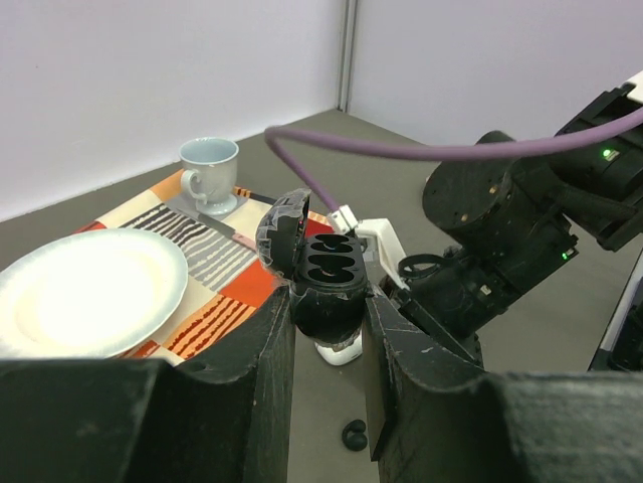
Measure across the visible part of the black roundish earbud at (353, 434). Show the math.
Physical span ≈ 2.5 cm
Opposite edges: (352, 422), (356, 451)
Span in the image = √((356 − 352)² + (451 − 422)²) = 29 px
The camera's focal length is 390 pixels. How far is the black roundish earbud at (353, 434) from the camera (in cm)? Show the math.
Depth = focal length × physical span / span in the image = 390 × 2.5 / 29 = 33.6 cm
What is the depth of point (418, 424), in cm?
5.0
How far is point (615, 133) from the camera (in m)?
0.218
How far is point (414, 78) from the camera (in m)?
0.883
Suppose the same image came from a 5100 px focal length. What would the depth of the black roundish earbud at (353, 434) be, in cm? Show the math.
Depth = focal length × physical span / span in the image = 5100 × 2.5 / 29 = 439.7 cm
